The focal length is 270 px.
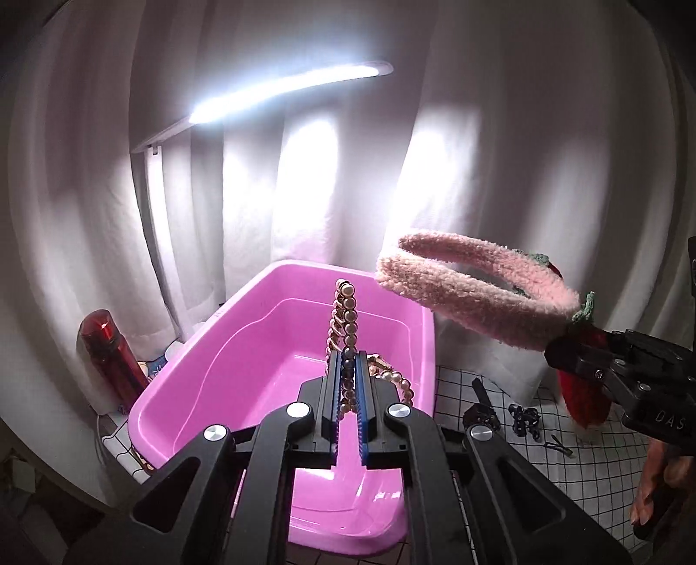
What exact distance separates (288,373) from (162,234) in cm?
32.2

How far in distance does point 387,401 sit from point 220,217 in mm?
528

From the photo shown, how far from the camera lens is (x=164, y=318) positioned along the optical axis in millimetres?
411

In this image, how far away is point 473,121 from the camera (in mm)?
239

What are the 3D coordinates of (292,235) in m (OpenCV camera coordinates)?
(-0.087, -0.085, 0.402)

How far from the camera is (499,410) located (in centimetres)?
40.1

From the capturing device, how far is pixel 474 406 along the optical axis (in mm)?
372

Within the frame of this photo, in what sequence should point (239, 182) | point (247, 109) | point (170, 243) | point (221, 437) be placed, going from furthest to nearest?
point (239, 182), point (170, 243), point (247, 109), point (221, 437)

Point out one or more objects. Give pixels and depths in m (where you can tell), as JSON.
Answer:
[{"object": "white curtain", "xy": [522, 131], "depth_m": 0.270}, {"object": "pink tub", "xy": [209, 361], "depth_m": 0.275}, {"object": "pearl headband", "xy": [346, 322], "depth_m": 0.129}, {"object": "table", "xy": [587, 461]}]

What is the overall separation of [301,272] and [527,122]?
42.2cm

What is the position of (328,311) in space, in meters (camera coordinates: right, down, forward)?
(-0.035, 0.035, 0.440)

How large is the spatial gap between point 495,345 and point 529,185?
0.29 m

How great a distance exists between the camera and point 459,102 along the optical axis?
23.4cm

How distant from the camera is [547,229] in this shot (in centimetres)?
30.4

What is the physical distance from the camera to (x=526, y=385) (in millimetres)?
375

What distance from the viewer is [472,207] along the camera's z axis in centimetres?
29.4

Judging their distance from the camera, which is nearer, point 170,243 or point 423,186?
point 423,186
